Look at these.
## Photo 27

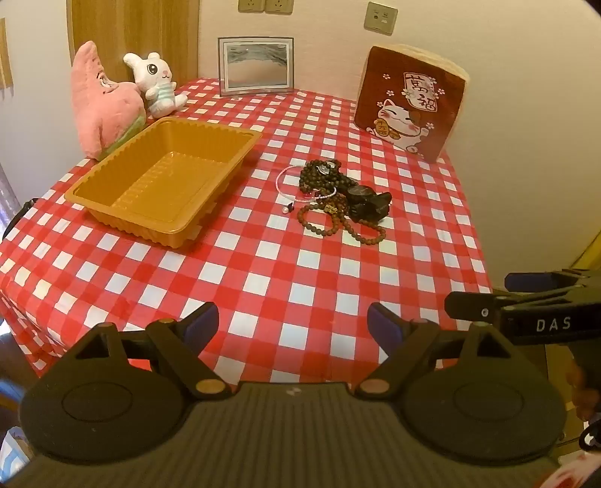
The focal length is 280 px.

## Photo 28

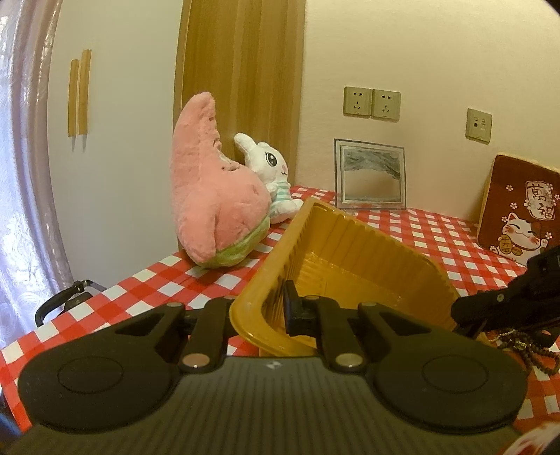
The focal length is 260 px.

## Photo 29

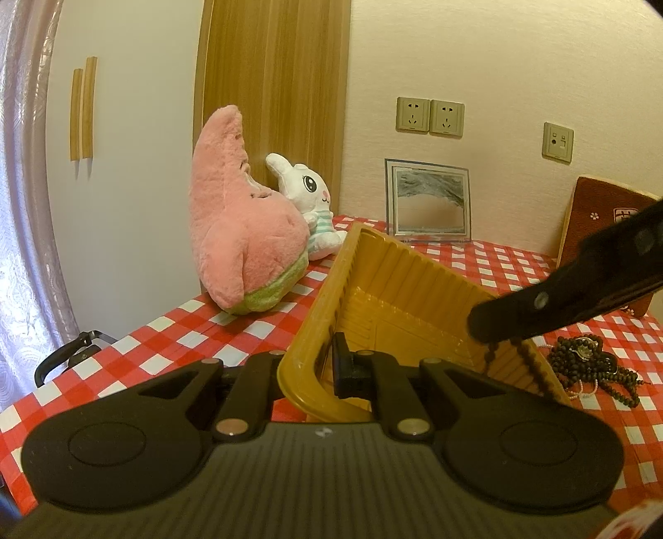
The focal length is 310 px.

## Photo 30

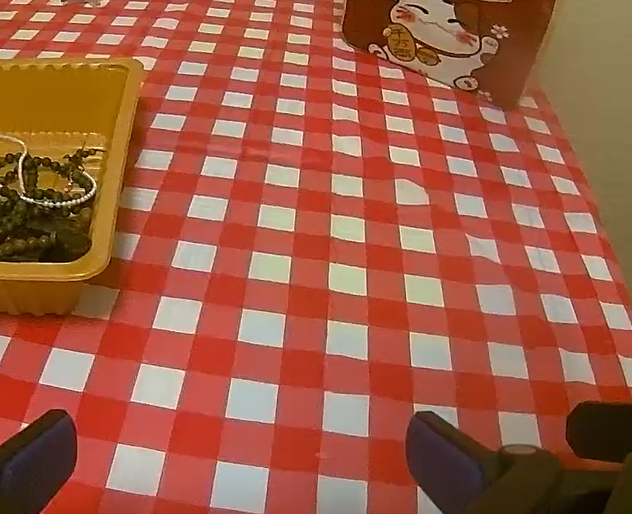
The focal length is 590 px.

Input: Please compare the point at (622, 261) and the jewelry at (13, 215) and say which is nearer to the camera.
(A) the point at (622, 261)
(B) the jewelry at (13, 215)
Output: (B) the jewelry at (13, 215)
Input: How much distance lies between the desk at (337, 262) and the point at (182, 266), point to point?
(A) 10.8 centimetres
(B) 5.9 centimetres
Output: (A) 10.8 centimetres
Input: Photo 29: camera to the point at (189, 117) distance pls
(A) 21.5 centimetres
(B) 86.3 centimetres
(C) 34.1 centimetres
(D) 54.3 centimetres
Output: (C) 34.1 centimetres
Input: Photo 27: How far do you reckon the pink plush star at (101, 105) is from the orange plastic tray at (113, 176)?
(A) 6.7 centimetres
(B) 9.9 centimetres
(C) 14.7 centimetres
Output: (C) 14.7 centimetres
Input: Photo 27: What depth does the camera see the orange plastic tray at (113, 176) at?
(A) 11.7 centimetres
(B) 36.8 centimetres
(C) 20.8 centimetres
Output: (B) 36.8 centimetres
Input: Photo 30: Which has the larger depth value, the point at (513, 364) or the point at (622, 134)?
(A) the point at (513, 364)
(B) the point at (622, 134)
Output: (B) the point at (622, 134)
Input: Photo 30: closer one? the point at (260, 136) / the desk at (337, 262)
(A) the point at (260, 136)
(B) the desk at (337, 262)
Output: (B) the desk at (337, 262)
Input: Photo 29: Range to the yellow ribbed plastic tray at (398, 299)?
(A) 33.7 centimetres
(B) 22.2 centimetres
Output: (A) 33.7 centimetres
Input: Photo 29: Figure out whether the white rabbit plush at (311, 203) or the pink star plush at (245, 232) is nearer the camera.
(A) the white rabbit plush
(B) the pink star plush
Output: (B) the pink star plush
